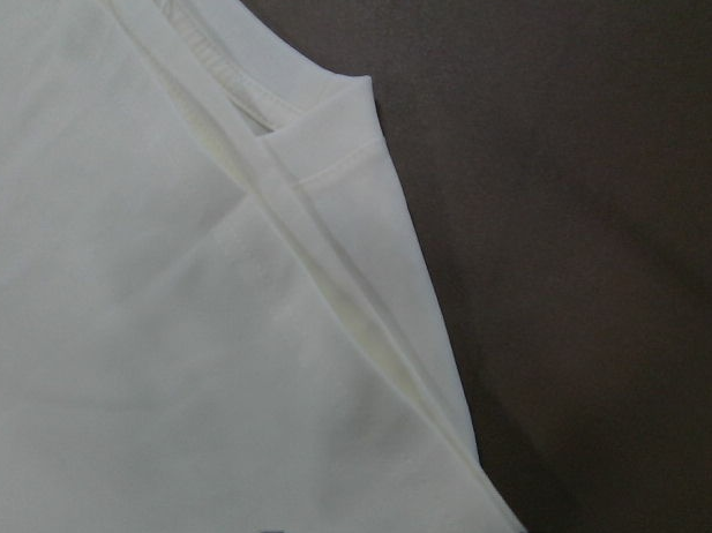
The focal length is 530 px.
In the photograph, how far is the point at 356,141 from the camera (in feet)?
0.582

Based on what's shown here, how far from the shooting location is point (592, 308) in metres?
0.156

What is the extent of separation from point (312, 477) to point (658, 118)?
5.97 inches

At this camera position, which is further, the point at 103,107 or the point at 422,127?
the point at 103,107

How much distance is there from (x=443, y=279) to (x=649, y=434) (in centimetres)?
7.1

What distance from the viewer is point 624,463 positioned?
0.487 feet

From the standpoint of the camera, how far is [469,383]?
0.161m

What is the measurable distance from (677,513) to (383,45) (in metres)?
0.166

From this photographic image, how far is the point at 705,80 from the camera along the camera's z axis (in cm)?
15.8

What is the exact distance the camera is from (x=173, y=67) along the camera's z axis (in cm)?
19.7

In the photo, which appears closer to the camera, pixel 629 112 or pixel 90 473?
pixel 629 112

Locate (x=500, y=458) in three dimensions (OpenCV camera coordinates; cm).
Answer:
(4.2, 5.6, 15.6)

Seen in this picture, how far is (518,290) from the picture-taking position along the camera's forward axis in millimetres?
161

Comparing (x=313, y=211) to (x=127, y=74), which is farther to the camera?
(x=127, y=74)

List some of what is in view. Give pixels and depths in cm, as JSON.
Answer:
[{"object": "folded layers", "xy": [331, 255], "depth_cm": 17.5}]

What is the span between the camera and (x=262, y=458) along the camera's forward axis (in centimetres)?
17.1

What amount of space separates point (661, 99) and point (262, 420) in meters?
0.158

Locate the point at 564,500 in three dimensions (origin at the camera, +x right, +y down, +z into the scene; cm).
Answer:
(5.9, 6.6, 15.1)
